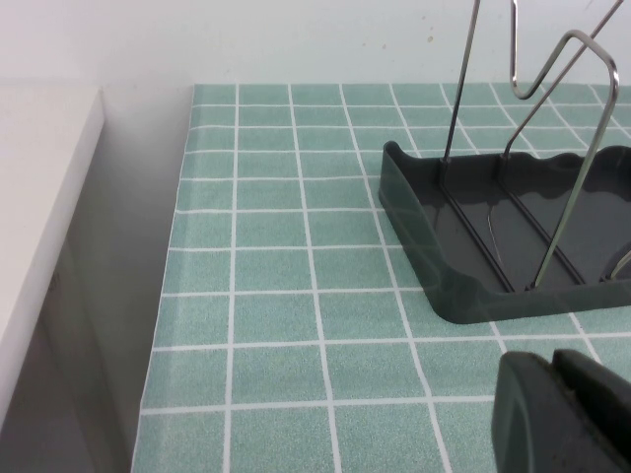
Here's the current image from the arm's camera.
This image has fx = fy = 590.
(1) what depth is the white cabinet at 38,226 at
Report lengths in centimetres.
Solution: It's 43.0 centimeters away.
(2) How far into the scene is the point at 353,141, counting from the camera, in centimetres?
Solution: Approximately 52.3 centimeters.
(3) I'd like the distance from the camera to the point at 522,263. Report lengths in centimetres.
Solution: Close to 40.8 centimeters.
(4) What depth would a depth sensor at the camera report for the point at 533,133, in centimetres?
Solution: Somewhere near 54.2 centimeters.
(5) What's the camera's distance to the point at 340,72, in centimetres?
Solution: Roughly 60.5 centimeters from the viewpoint.
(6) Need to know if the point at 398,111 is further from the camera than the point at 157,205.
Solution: no
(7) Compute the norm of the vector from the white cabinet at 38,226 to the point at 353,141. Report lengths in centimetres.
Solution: About 26.2 centimeters, straight-line.
